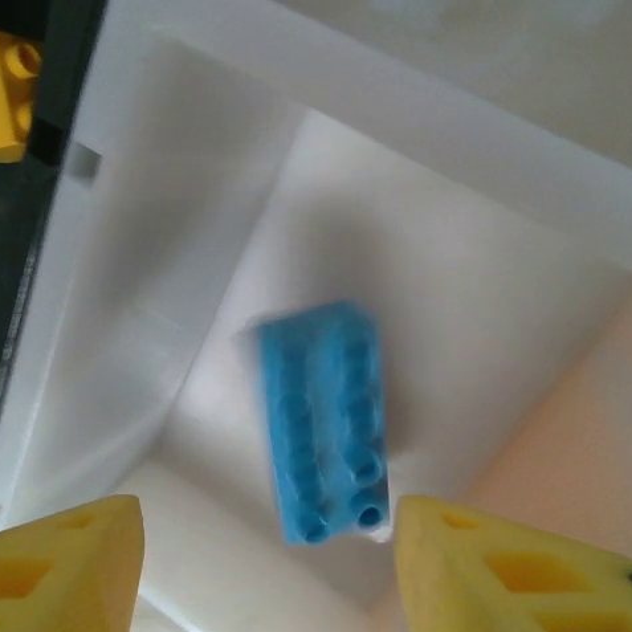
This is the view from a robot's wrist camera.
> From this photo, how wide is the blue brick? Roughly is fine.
3 cm
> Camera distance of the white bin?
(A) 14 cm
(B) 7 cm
A
